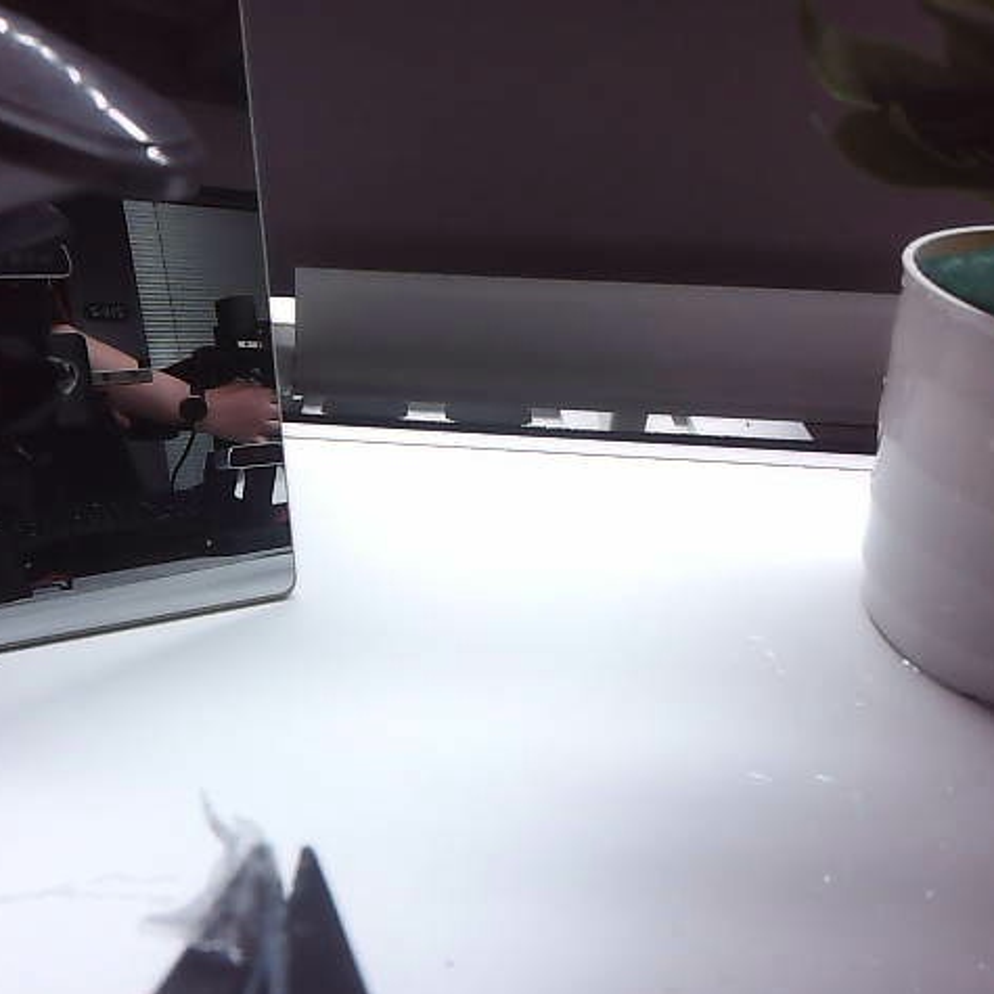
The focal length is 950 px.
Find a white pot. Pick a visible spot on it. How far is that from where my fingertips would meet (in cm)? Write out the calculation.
Where the fingertips would meet: pixel (278, 885), depth ≈ 9.5 cm
White pot: pixel (946, 513), depth ≈ 31.1 cm
Forward = object depth - fingertip depth = 31.1 - 9.5 = 21.6 cm
Right of the fingertips ≈ 19.7 cm
Down from the fingertips ≈ -3.5 cm
Total distance = sqrt(forward^2 + right^2 + down^2) = sqrt(21.6^2 + 19.7^2 + (-3.5)^2) = 29.4 cm
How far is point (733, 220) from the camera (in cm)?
55.6
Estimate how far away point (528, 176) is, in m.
0.557
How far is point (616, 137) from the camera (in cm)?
54.2
